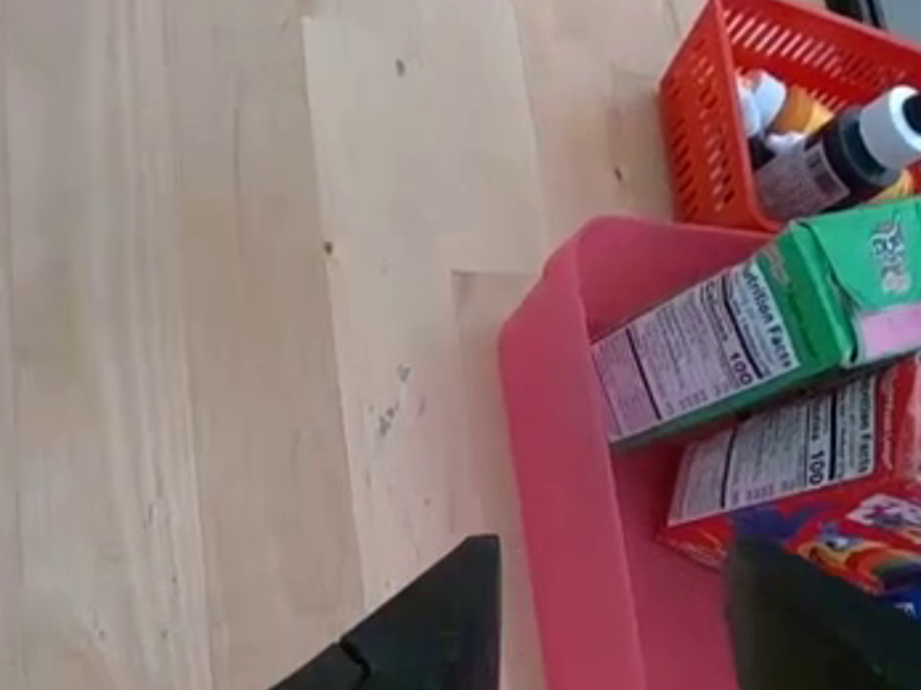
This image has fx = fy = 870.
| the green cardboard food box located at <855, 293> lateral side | Right. |
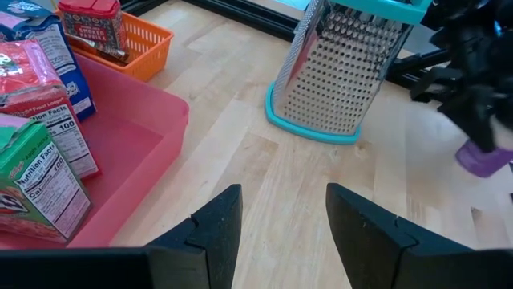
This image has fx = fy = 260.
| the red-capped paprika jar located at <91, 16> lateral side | Left. |
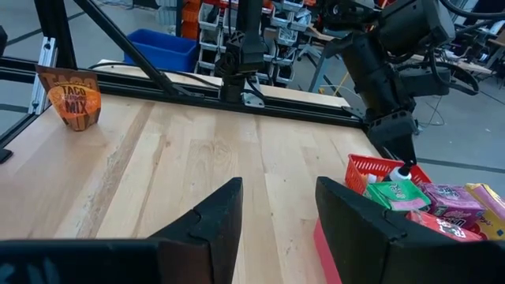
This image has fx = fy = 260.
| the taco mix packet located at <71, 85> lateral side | Left. |
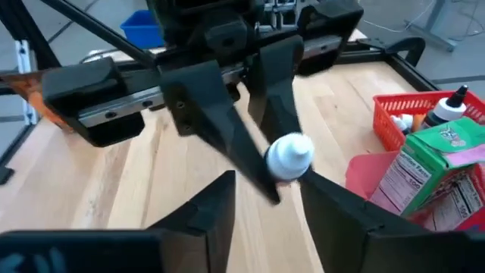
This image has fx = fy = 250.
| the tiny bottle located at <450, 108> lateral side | Right. |
